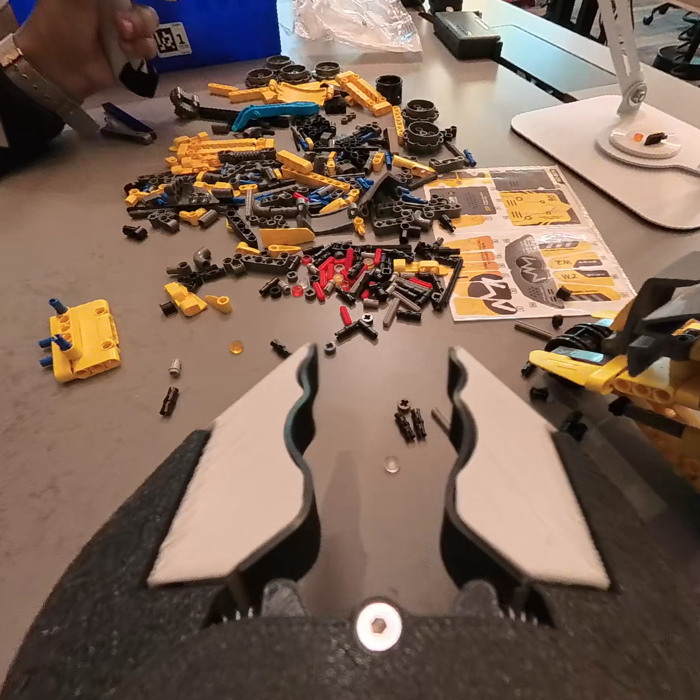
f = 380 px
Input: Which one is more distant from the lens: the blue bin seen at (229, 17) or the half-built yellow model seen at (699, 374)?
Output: The blue bin
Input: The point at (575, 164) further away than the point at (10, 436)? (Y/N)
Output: Y
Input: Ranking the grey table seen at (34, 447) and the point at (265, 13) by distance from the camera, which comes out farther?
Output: The point at (265, 13)
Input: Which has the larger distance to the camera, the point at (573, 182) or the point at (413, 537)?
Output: The point at (573, 182)
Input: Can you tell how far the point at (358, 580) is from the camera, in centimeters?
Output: 15.2cm
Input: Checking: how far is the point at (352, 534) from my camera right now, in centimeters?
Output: 16.4cm
